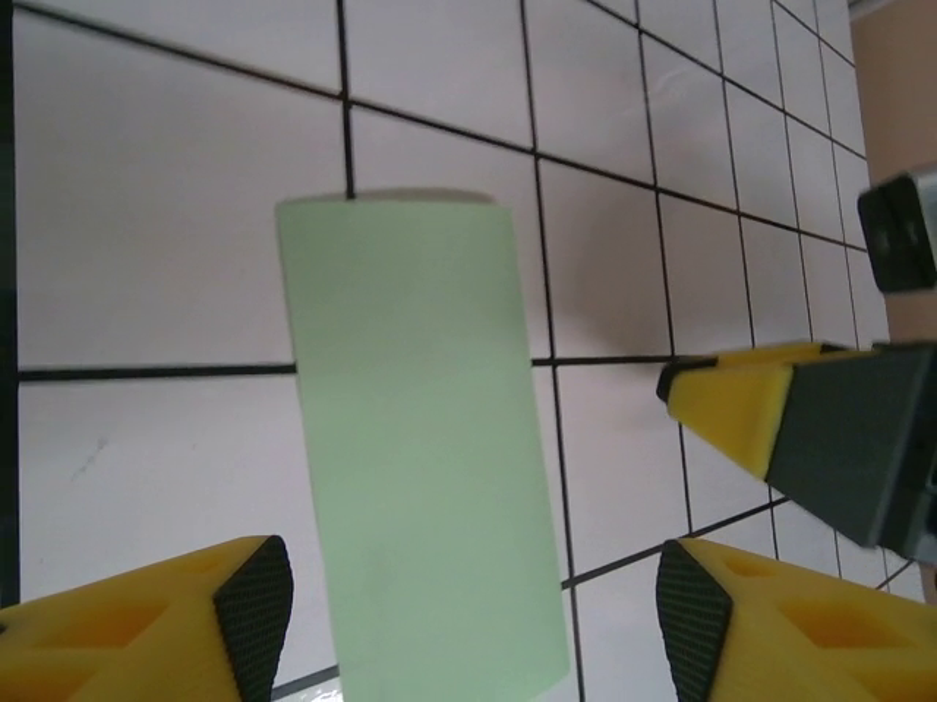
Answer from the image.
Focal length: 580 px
**Where's the paper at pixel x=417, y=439 relative to the claw, left or right?
[A] left
[B] right**
[A] left

**Measured only along the gripper's pointing direction, how far away from the fingertips is the paper?
[A] 11.2 centimetres
[B] 18.2 centimetres
[C] 6.9 centimetres
[D] 29.6 centimetres**
[A] 11.2 centimetres

